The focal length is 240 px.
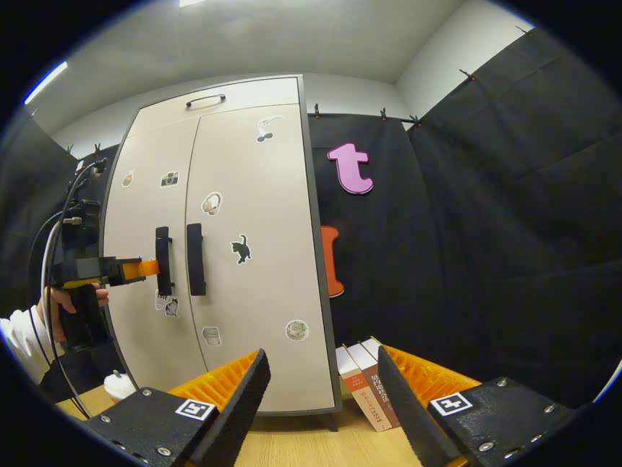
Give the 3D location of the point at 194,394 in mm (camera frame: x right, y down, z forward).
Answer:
(-59, 89, 76)

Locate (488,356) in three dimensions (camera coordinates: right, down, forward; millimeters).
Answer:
(696, 543, 576)

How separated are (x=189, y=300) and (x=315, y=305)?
0.818 feet

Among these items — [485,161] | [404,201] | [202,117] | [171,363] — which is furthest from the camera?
[404,201]

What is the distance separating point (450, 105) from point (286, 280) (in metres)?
1.111

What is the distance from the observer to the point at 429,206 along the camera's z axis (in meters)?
0.965

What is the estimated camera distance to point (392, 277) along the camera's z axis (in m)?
0.896

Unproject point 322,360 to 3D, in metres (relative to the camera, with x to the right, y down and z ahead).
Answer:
(0.020, 0.280, 0.386)

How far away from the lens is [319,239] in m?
0.426

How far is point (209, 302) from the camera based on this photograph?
1.289ft

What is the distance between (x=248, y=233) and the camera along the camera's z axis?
42.2cm

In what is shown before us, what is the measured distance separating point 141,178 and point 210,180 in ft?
0.709

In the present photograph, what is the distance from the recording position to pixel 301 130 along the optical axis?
0.487 meters

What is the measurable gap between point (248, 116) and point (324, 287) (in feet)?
1.585

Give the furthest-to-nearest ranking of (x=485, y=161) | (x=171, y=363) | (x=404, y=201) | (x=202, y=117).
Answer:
(x=404, y=201) → (x=485, y=161) → (x=202, y=117) → (x=171, y=363)

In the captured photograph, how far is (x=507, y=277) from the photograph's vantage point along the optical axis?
0.580 metres

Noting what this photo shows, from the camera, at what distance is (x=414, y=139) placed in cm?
108.2

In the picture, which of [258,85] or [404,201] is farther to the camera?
[404,201]

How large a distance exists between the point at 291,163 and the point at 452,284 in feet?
2.828

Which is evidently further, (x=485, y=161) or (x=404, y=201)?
(x=404, y=201)

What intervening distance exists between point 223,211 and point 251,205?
0.187 ft

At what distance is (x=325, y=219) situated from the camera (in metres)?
0.954

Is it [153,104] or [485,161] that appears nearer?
[153,104]
